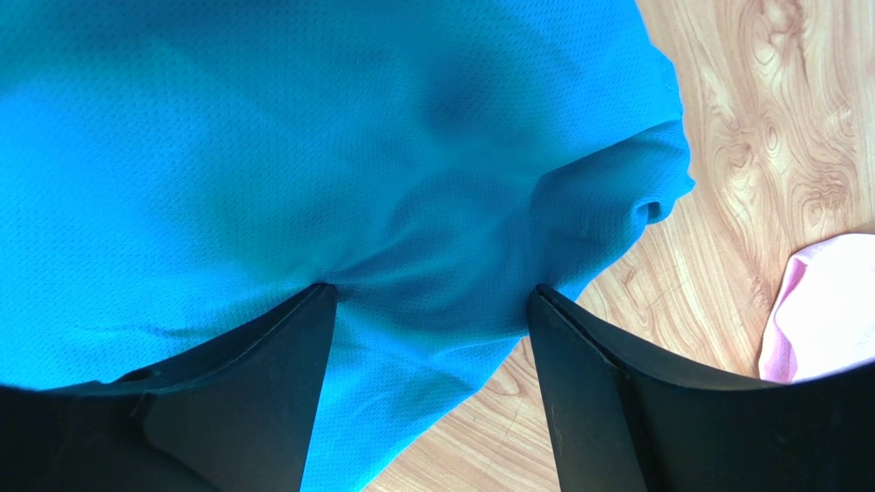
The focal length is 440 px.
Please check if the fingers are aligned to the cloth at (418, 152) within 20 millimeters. No.
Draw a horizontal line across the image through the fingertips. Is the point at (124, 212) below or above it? The point at (124, 212) appears above the fingertips in the image.
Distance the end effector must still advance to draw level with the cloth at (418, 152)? That'd be 0.022 meters.
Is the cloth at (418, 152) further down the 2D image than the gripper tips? No.
